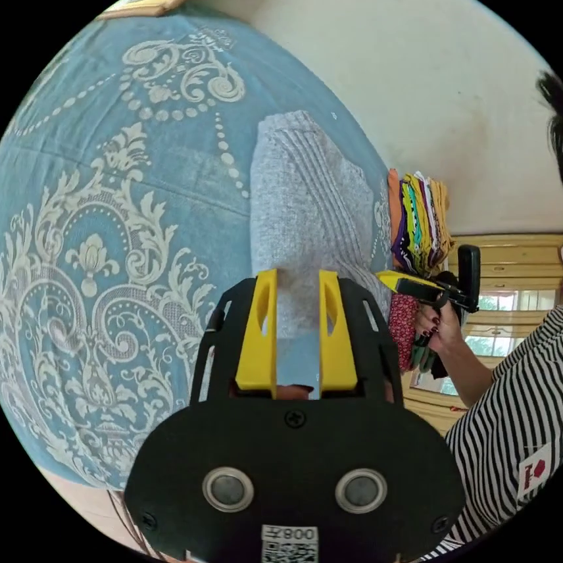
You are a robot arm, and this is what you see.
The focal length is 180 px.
Could you check which is nearer to the camera, pixel [310, 352] or pixel [419, 223]?
pixel [310, 352]
Pixel [422, 210] or pixel [289, 273]: which one is farther away from the camera?
pixel [422, 210]
Checking: how far is pixel [342, 121] from my camera right now? Answer in centimetres. Leave out the unit.
48.7
Using depth, how far is pixel [342, 121] from pixel [289, 273]? Answer in centimetres. Leave out the unit.
64.5
What is the distance between the camera and pixel [273, 145]? Answer in centimetres. Leave out the unit.
23.4
50 cm: is pixel [196, 135] farther than that from the camera? Return a boolean.
false
